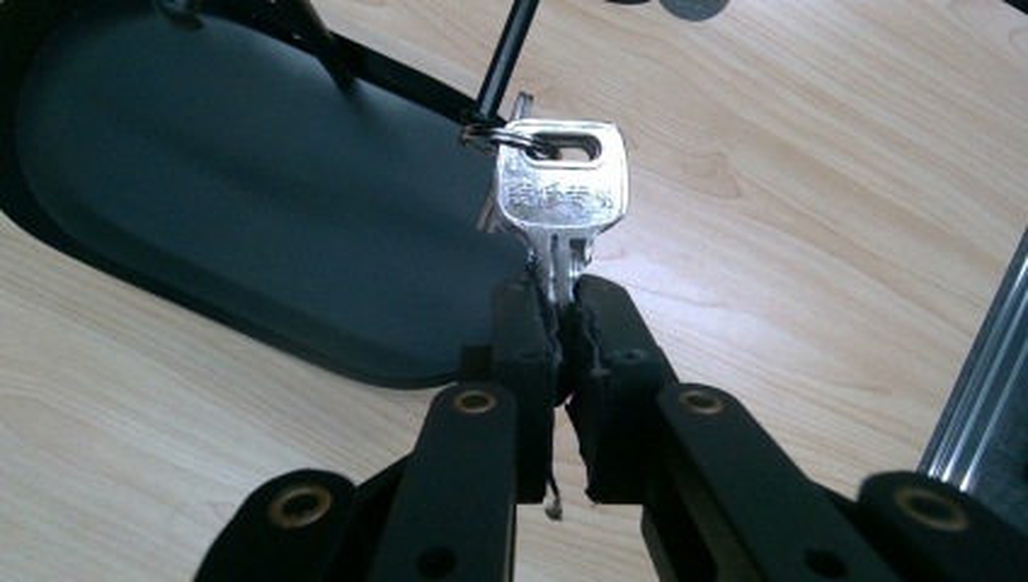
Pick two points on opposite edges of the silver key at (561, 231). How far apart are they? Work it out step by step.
Actual size ≈ 4.1 cm
Endpoints: (561, 122), (561, 309)
Apparent size = 309 - 122 = 187 px
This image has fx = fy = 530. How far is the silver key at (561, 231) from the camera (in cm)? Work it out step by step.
Depth = focal length * actual size / apparent size = 530 * 4.1 / 187 = 11.6 cm
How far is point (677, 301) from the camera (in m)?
0.30
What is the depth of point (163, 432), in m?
0.27
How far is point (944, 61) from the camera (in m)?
0.32
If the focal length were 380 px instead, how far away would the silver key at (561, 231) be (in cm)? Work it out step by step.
Depth = focal length * actual size / apparent size = 380 * 4.1 / 187 = 8.3 cm
